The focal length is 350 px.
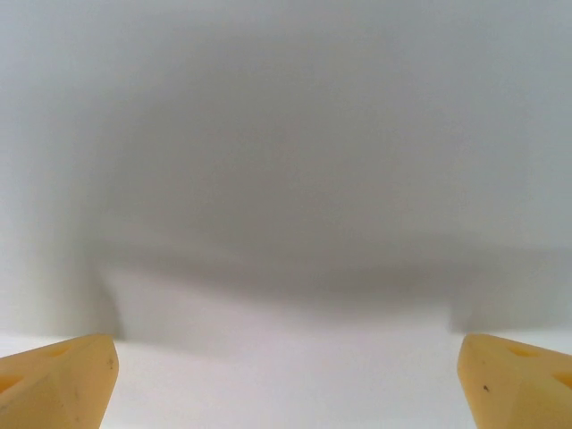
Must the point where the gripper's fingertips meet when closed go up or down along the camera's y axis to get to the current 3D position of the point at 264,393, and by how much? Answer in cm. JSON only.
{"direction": "down", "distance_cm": 1.9}

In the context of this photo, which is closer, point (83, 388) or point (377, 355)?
point (83, 388)

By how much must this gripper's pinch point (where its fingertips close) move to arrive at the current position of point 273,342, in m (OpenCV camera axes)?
(-0.004, 0.001, 0.009)

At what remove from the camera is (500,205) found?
8.8cm

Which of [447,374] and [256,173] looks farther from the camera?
[447,374]

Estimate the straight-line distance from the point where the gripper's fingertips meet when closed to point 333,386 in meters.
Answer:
0.027

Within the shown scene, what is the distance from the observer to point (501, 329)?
10.2cm

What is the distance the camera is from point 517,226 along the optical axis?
9.0 centimetres

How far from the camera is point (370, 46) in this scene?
7.4 centimetres

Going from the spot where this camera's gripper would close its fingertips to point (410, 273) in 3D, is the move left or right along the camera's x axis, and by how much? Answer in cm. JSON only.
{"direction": "right", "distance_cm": 3.3}

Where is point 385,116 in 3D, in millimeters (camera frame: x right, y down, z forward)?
(22, -23, 79)

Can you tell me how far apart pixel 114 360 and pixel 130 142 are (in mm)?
59

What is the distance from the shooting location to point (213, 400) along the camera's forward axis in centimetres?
11.0

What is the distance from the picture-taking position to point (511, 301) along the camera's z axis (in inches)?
3.87

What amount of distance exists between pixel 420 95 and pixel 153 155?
62 millimetres

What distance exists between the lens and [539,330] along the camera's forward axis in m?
0.102

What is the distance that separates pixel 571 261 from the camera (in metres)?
0.094

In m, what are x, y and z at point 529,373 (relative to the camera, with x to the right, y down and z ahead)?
(0.048, 0.030, 0.068)

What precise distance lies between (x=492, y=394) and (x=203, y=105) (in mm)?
92

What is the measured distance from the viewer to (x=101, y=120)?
0.078 meters

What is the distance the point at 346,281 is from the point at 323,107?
0.045 metres

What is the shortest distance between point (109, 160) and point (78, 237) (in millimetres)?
23

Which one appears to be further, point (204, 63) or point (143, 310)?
point (143, 310)

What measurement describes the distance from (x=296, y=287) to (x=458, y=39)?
0.227 feet

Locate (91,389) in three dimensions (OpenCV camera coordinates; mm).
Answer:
(-47, 41, 84)
